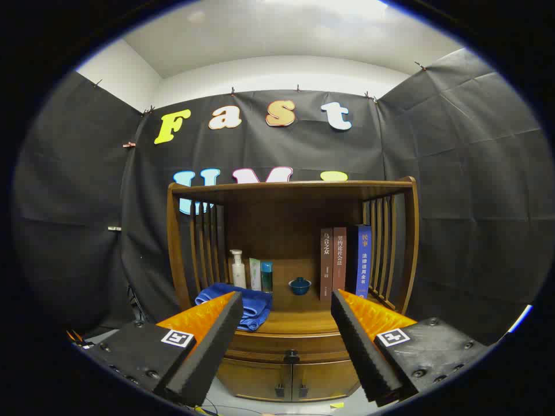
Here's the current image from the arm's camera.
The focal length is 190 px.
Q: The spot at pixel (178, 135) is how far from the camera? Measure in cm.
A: 119.2
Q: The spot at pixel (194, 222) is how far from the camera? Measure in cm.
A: 48.2
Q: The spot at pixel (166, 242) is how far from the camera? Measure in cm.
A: 105.6
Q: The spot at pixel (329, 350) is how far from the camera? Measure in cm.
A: 32.5
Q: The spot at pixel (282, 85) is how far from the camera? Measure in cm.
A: 136.3
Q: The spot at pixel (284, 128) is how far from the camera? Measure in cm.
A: 119.0
